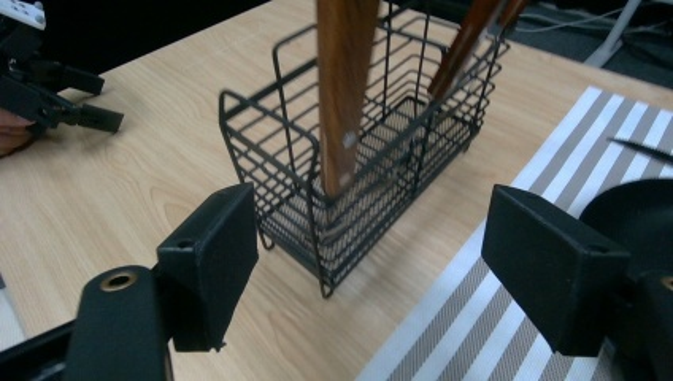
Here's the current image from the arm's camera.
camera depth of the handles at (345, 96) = 0.103 metres
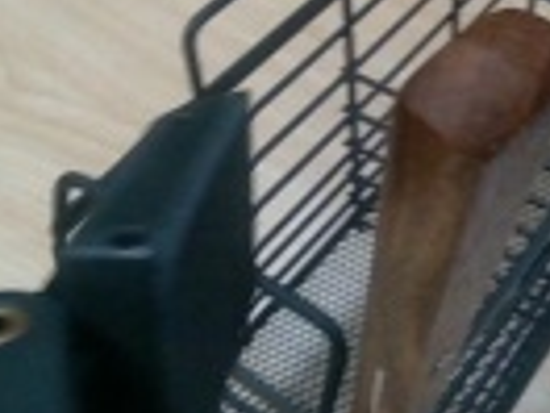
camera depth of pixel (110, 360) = 0.075 metres
